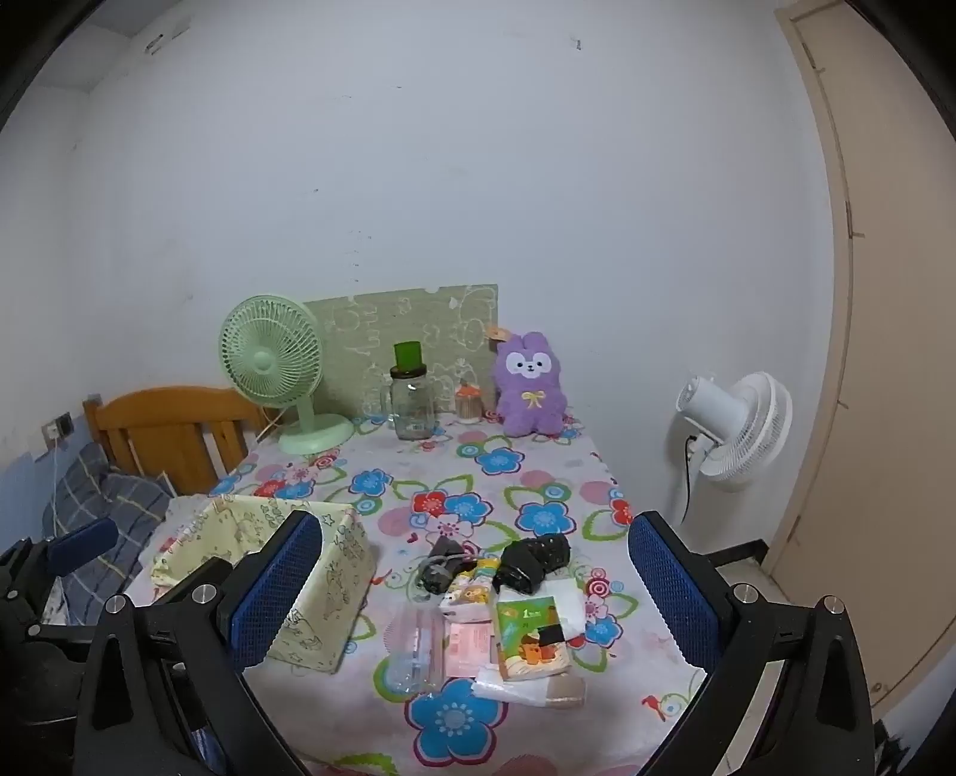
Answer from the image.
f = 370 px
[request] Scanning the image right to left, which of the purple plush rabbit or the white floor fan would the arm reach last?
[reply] the purple plush rabbit
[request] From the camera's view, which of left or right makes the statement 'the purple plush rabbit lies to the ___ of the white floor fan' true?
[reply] left
